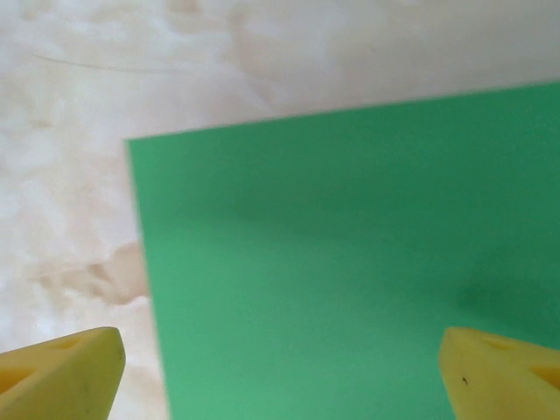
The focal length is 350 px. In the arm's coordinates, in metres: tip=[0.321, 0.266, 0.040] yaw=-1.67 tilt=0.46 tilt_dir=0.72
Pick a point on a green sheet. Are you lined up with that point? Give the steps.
Green sheet: pixel (318, 245)
Spot straight below the gripper: (312, 301)
Gap right in the picture ≈ 0.003 m
Gap up in the picture ≈ 0.020 m
Picture right, in the arm's axes = (cos(yaw), sin(yaw)) = (cos(-1.67), sin(-1.67)) = (-0.099, -0.995)
Picture up, in the arm's axes = (-sin(yaw), cos(yaw)) = (0.995, -0.099)
Move = gap right × picture right + gap up × picture up = 0.003 × (-0.099, -0.995) + 0.020 × (0.995, -0.099) = (0.020, -0.005) m
Goal = tip + move = (0.321, 0.266) + (0.020, -0.005) = (0.341, 0.261) m
Length of the move = √(0.020² + (-0.005)²) = 0.021 m
Lined up (within 0.02 m)? 0.021 ≥ 0.02, so no
